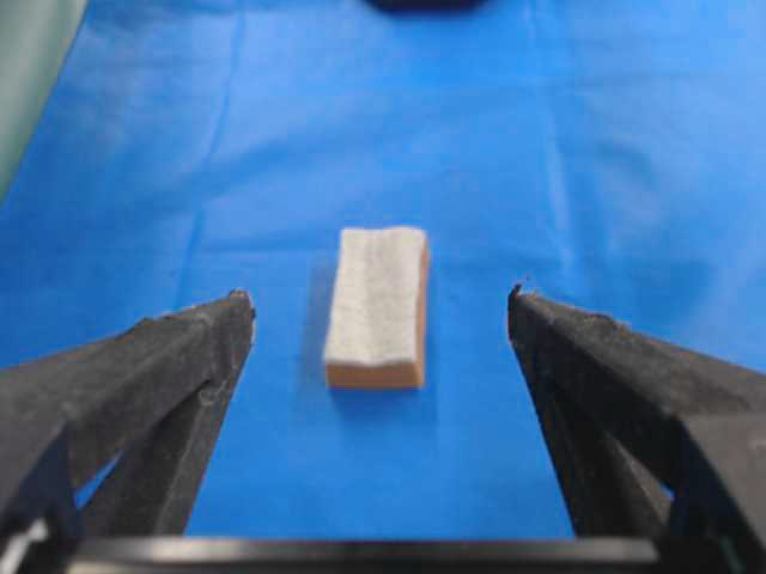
From the image, the width of the sponge near column 376, row 306 is estimated at 2.3 in.
